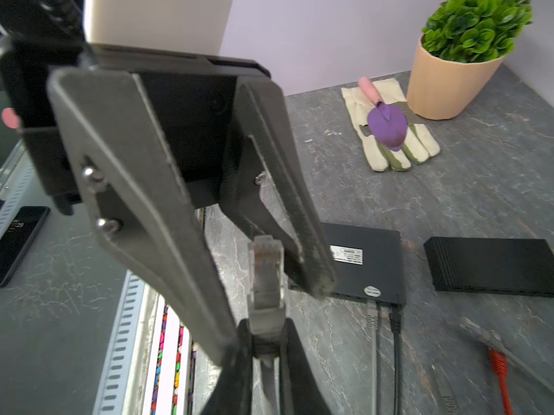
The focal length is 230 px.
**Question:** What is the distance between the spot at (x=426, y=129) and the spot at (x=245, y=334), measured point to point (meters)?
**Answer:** 0.539 meters

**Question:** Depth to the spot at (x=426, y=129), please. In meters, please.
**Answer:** Estimated at 0.482 meters.

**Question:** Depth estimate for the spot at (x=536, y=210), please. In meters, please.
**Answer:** Its depth is about 0.389 meters.

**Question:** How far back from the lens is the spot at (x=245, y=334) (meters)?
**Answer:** Estimated at 0.084 meters.

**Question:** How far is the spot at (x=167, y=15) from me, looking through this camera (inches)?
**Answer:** Its depth is about 3.3 inches.

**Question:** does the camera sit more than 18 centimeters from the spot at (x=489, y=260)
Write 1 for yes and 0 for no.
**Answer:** 1

